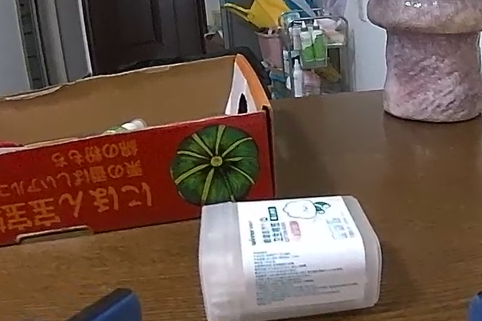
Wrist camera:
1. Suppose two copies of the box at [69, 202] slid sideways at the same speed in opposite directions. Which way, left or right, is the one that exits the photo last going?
Right.
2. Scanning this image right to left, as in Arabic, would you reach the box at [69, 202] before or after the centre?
After.
